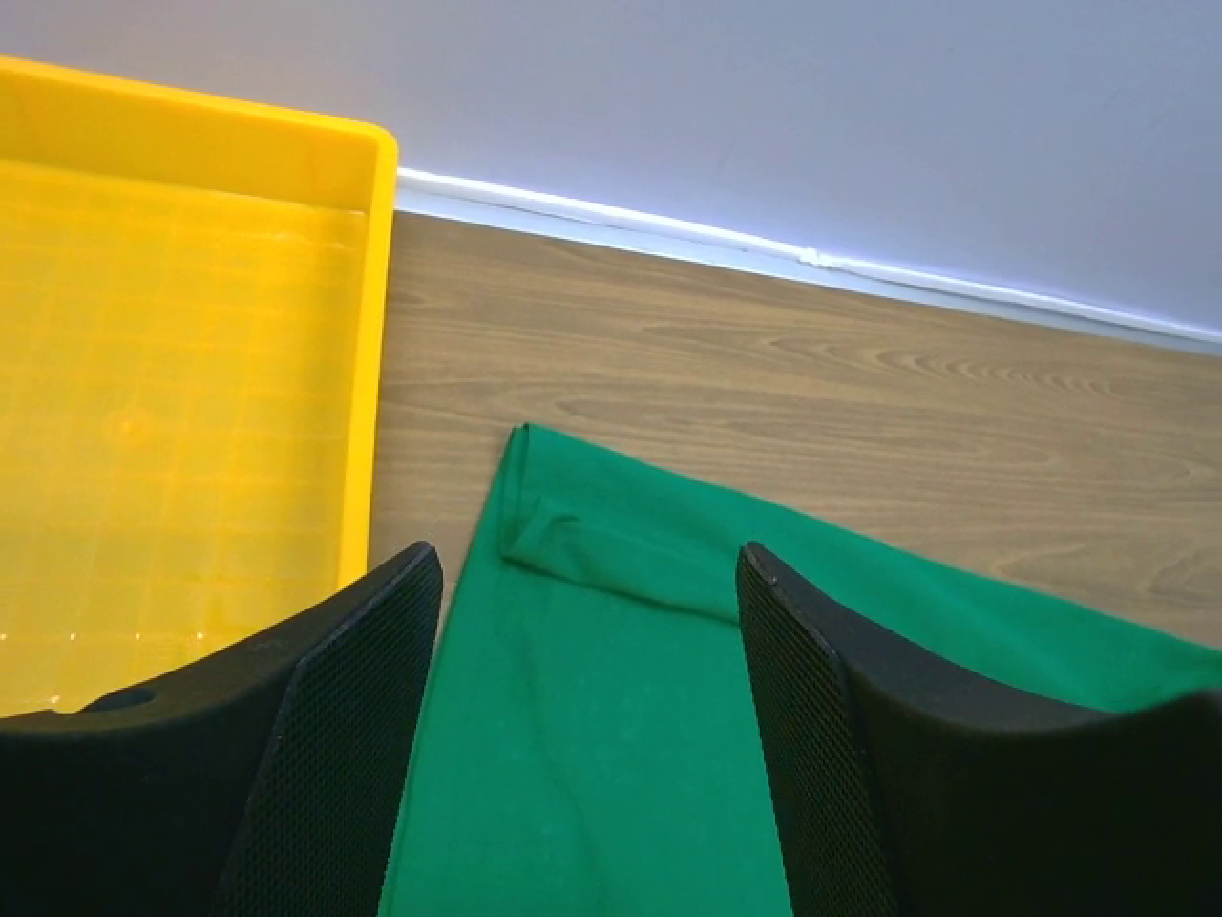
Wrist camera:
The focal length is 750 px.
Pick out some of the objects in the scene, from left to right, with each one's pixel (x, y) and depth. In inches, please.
yellow plastic bin: [193, 285]; 16.8 in
green cloth: [587, 740]; 14.7 in

